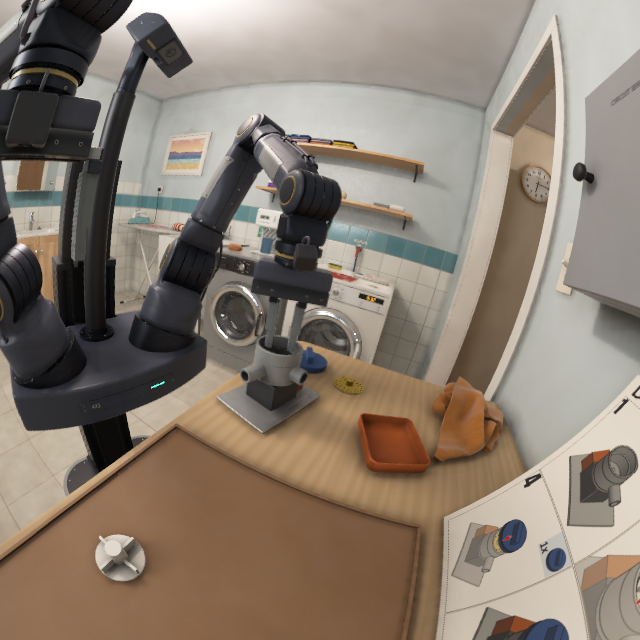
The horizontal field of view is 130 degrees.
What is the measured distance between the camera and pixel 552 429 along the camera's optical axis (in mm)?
358

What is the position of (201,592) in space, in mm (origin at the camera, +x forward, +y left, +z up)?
(148, 103, -237)

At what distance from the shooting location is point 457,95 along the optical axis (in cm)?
146.6

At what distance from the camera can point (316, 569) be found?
200 mm

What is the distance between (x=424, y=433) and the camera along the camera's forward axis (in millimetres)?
467

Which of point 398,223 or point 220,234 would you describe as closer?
point 220,234

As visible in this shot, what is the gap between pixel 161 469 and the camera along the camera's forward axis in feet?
0.88

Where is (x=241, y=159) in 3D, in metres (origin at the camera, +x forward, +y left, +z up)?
(0.524, 0.168, 0.344)

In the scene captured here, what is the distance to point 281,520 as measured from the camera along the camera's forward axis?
0.824 feet

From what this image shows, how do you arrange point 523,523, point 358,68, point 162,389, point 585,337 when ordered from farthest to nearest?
point 358,68 → point 162,389 → point 585,337 → point 523,523

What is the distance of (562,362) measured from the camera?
0.40 metres

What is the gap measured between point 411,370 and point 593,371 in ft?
6.42

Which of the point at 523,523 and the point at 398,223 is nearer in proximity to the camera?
the point at 523,523

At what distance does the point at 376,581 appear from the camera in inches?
7.55

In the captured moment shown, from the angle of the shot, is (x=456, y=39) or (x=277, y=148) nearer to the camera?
(x=277, y=148)

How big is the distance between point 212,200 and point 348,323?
1208 millimetres

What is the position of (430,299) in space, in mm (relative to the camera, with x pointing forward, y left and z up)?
(2024, -835, 155)

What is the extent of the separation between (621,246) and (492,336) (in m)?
2.01

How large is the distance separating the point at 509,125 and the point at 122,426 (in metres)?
2.30

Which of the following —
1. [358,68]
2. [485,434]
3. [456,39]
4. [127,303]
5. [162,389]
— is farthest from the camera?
[127,303]

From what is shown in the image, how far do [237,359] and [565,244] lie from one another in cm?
197.1

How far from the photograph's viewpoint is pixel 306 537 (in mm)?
236

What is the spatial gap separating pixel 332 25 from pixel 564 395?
2036 millimetres
